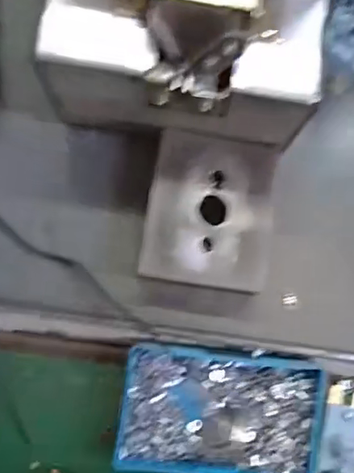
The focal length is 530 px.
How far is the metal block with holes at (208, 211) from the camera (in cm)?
29.7
